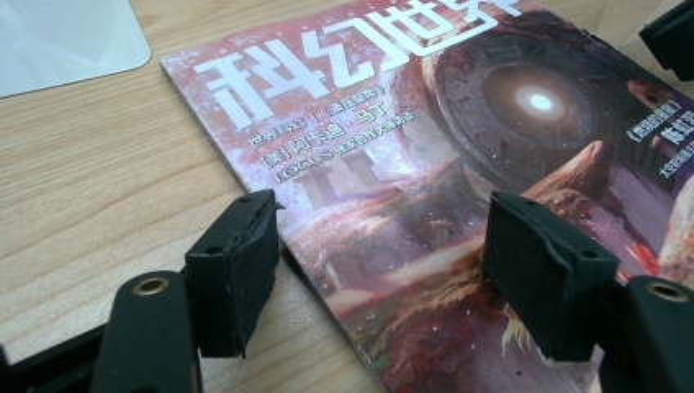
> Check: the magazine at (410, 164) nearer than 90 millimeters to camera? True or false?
False.
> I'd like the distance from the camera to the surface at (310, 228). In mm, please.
About 112 millimeters from the camera.
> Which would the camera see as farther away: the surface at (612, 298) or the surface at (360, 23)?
the surface at (360, 23)
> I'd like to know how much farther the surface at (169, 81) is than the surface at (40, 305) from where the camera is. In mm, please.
By about 51 millimeters.
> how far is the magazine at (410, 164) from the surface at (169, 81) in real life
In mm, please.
About 103 millimeters, straight-line.
